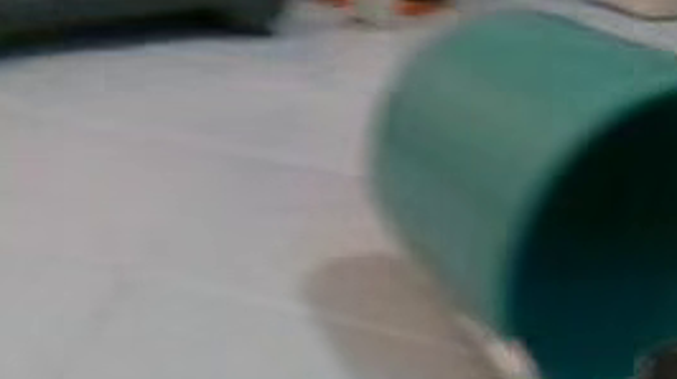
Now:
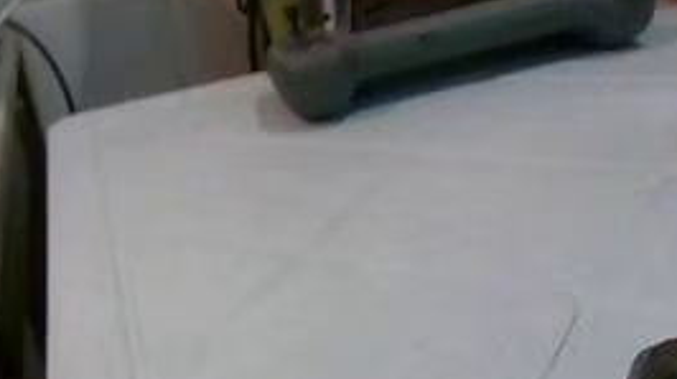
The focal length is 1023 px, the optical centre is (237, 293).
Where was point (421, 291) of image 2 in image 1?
out of view
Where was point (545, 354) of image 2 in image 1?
[86, 327]
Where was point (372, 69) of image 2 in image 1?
[1, 20]
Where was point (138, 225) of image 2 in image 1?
out of view
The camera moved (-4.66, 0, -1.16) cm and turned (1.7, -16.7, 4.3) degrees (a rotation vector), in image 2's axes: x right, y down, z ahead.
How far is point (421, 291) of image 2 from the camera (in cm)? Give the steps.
Match in image 1: out of view, so can't triangulate
Depth by eye ≈ 34.3 cm
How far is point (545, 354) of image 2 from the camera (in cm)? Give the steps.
Match in image 1: (86, 327)
Lens distortion: small
Without the rotation = (86, 327) rotated by (-1.7, 16.7, -4.3) degrees = (390, 358)
Parallax in x = 390 − 545 = -155 px
Pixels from centre = 390 − 237 = 153 px
Depth = (focal length × move right − pixels from centre × move ahead) / parallax = (1023 × (-4.66) − 153 × (-1.16)) / (-155) = (-4767.18 − (-177.48)) / (-155) = -4589.7 / (-155) = 29.6 cm
